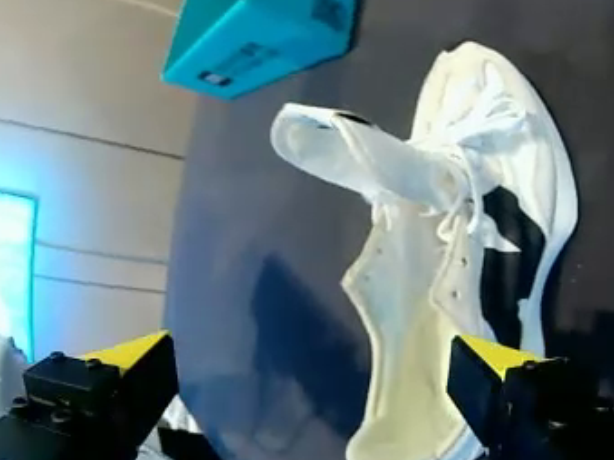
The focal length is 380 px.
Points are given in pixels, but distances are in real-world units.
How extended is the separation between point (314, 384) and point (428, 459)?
24.9cm

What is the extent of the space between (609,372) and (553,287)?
2.82 inches

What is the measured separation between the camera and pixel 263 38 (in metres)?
0.41

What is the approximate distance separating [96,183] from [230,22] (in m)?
1.58

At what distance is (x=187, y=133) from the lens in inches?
72.40

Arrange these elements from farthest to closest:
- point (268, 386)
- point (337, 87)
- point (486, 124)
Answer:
1. point (268, 386)
2. point (337, 87)
3. point (486, 124)

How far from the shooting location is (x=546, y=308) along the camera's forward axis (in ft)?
0.70

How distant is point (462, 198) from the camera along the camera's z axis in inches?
6.92

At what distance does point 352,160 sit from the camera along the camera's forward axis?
19.1 centimetres

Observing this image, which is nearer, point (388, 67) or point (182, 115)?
point (388, 67)

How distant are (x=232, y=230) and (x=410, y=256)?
0.44 metres

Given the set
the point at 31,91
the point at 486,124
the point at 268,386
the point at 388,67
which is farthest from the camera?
the point at 31,91

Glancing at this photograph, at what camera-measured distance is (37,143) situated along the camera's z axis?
144.4 cm

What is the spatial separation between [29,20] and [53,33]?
0.445 feet

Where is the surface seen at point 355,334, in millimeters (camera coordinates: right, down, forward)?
(47, 101, 359)

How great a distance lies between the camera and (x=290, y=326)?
450mm

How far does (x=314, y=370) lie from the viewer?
1.329ft

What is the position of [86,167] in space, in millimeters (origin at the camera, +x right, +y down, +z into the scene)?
(-1071, -284, 1610)

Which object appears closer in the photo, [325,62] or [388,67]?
[388,67]

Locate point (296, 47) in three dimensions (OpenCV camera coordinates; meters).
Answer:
(-0.014, -0.222, 0.429)

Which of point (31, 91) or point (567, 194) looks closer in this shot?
point (567, 194)

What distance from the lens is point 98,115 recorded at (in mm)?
1559

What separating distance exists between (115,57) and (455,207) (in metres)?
1.74
